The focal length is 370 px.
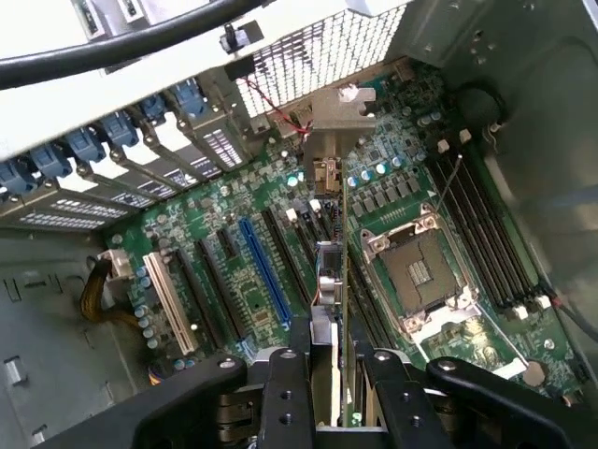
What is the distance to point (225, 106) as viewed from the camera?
0.689 ft

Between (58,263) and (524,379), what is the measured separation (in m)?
0.37

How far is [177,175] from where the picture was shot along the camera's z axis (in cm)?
26.9

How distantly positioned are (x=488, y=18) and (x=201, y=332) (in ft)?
0.97

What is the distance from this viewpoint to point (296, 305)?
0.30m

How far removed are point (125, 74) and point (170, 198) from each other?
0.16 metres

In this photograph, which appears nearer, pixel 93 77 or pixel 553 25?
pixel 93 77

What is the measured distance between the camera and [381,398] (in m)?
0.09

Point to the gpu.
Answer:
(341, 245)

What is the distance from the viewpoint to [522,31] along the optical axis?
0.21m

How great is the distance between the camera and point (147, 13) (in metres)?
0.33

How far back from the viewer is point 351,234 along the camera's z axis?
0.31m

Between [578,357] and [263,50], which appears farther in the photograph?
[578,357]

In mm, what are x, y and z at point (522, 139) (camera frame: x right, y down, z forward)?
(160, -63, 259)

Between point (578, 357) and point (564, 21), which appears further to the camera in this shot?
point (578, 357)

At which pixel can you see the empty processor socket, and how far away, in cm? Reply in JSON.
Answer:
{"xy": [420, 271], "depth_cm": 30.4}

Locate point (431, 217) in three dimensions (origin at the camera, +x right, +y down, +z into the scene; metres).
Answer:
(0.111, -0.009, 0.306)

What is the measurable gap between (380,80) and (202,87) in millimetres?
171

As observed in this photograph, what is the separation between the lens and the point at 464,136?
29.4 centimetres
